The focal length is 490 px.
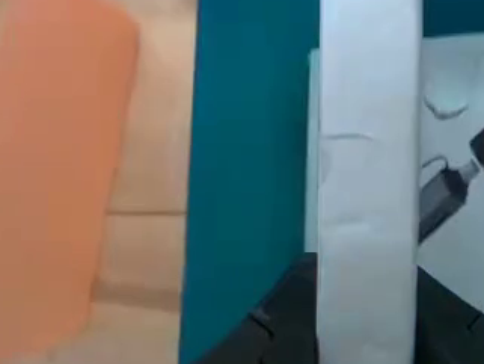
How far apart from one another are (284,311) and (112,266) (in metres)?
0.20

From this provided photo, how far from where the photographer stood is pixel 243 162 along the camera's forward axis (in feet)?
0.54

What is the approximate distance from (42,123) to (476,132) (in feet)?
0.76

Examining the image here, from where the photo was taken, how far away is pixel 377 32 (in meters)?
0.07

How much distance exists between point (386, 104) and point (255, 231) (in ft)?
0.34

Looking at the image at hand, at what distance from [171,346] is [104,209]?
7.7 centimetres

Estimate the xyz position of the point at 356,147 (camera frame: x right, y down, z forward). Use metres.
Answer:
(0.016, -0.005, 0.069)

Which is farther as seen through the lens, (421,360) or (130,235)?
(130,235)

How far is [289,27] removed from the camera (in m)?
0.17

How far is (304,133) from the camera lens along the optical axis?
0.18m

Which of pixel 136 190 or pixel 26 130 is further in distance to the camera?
pixel 26 130

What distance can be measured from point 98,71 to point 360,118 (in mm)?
220

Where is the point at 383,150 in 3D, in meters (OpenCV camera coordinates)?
(0.020, -0.004, 0.068)

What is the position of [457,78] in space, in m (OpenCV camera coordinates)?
(0.070, -0.033, 0.152)

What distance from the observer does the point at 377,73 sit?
0.07 m

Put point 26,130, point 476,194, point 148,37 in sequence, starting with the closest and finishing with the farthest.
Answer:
1. point 476,194
2. point 148,37
3. point 26,130

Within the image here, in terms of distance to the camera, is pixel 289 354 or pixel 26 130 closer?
pixel 289 354

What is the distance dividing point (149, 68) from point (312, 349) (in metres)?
0.20

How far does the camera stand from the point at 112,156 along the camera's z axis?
0.26 m

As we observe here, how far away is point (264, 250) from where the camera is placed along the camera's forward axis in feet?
0.55

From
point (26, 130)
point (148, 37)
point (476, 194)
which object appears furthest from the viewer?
point (26, 130)

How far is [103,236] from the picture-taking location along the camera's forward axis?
261 millimetres

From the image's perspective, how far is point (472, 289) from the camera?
14.4 cm
